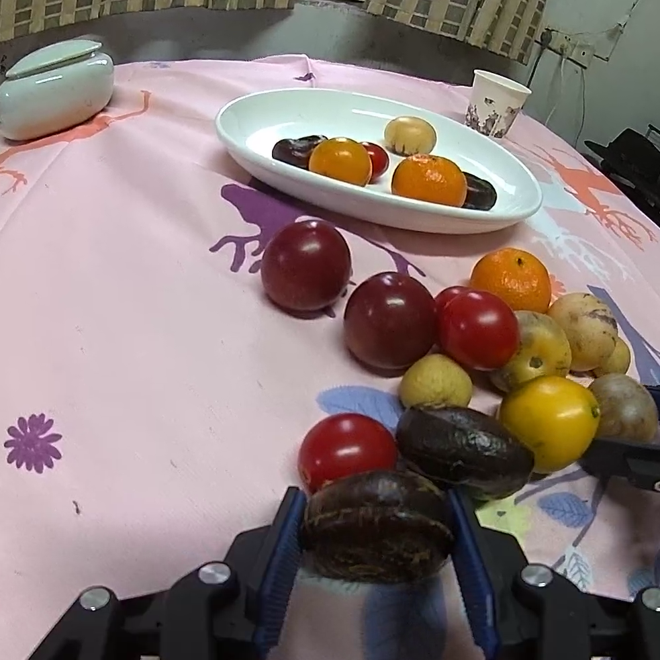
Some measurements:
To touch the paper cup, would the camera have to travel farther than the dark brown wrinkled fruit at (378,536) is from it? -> yes
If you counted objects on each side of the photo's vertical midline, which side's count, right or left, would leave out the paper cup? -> left
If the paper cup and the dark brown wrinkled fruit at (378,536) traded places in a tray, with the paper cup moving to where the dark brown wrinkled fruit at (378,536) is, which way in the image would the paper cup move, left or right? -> left
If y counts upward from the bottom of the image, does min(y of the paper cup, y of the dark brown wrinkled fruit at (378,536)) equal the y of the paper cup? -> no
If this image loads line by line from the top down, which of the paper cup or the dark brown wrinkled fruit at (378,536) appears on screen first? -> the paper cup
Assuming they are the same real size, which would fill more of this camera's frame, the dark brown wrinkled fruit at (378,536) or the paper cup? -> the dark brown wrinkled fruit
